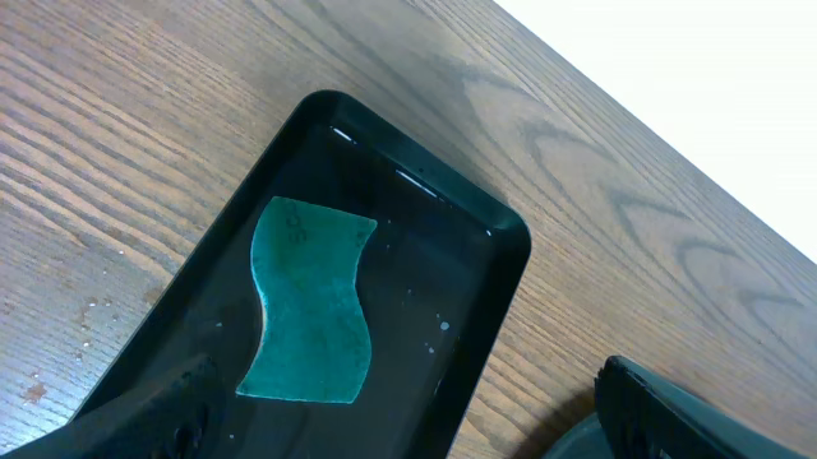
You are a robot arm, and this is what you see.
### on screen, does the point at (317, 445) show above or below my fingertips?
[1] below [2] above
[1] below

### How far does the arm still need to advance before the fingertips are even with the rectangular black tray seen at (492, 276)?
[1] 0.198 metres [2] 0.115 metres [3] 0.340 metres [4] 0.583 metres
[1] 0.198 metres

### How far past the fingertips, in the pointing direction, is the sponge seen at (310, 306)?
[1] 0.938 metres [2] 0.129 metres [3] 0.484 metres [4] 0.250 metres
[2] 0.129 metres

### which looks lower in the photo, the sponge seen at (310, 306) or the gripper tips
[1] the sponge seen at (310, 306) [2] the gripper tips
[2] the gripper tips

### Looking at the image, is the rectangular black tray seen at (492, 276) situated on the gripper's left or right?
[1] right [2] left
[1] right

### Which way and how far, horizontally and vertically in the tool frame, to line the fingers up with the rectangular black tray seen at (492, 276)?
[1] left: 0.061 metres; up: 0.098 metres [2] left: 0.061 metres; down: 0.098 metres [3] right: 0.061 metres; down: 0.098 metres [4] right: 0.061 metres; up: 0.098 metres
[3] right: 0.061 metres; down: 0.098 metres

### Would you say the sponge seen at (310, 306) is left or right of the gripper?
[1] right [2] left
[2] left

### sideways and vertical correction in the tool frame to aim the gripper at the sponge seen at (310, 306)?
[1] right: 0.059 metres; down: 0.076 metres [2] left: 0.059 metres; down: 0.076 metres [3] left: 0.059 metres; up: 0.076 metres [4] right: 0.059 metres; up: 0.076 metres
[2] left: 0.059 metres; down: 0.076 metres

